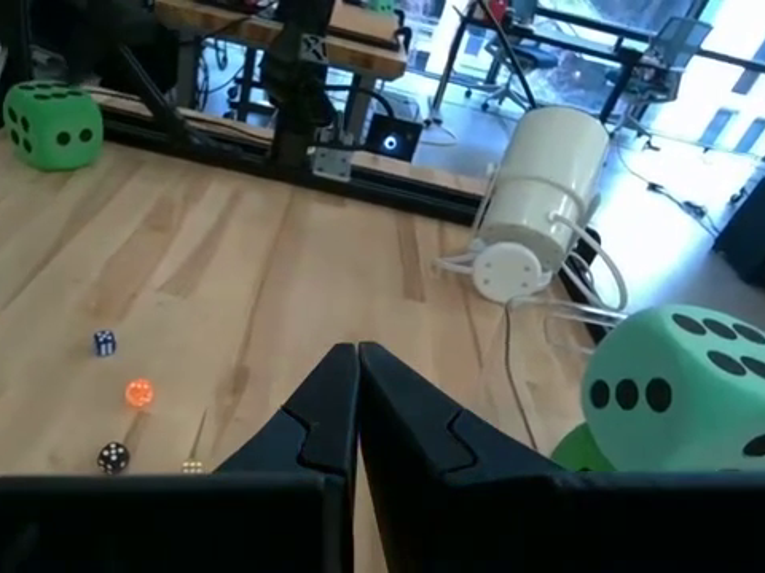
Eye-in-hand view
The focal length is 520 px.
(1) From the teal die at [50, 110] to the blue die at [102, 336]: what is the 3D move in camera-relative left/right, up/down and forward/back?
Solution: 126 mm to the right, 223 mm down, 166 mm back.
(2) I'm curious, is the teal die at [50, 110] narrower than 210 mm? (Y/N)
Solution: Y.
